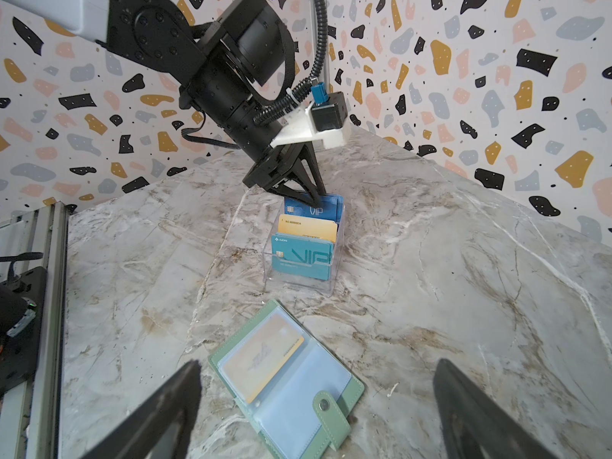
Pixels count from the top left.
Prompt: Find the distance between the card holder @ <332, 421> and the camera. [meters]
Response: 0.246 meters.

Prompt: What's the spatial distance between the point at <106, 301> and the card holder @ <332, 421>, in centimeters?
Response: 36.5 centimeters.

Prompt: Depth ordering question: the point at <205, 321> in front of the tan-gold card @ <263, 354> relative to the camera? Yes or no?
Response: No.

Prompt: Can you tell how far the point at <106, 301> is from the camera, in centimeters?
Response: 40.1 centimeters.

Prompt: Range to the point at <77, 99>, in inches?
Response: 21.4 inches.

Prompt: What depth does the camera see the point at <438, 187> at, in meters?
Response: 0.498 meters.

